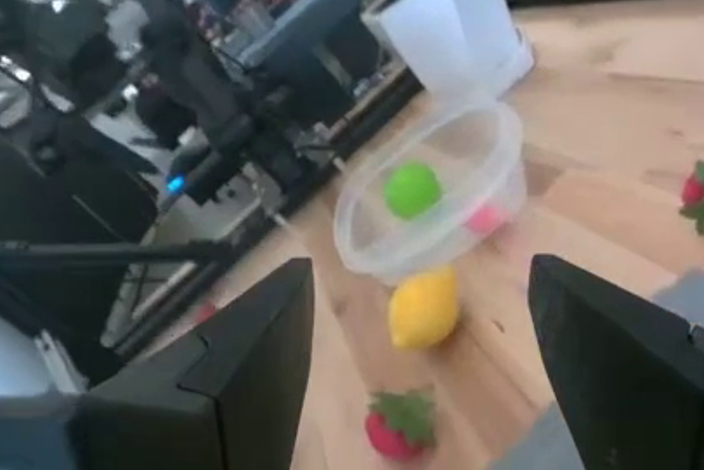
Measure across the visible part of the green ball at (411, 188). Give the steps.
Actual size ≈ 4.5 cm
Endpoints: (387, 201), (435, 177)
Apparent size = √((435 - 387)² + (201 - 177)²) = 54 px
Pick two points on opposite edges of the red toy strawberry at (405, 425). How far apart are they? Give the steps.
Actual size ≈ 3.7 cm
Endpoints: (365, 427), (432, 424)
Apparent size = √((432 - 365)² + (427 - 424)²) = 67 px
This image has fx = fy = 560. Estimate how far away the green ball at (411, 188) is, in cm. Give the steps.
Distance from the camera = focal length · actual size / apparent size = 560 · 4.5 / 54 = 46.7 cm
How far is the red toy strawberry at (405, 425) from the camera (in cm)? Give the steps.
Distance from the camera = focal length · actual size / apparent size = 560 · 3.7 / 67 = 30.9 cm
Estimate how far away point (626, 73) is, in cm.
44.9
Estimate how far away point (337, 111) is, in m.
1.19
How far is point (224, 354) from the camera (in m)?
0.07
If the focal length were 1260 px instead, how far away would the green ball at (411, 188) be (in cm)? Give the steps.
Distance from the camera = focal length · actual size / apparent size = 1260 · 4.5 / 54 = 105.0 cm
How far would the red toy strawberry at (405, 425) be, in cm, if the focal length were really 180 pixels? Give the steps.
Distance from the camera = focal length · actual size / apparent size = 180 · 3.7 / 67 = 9.9 cm
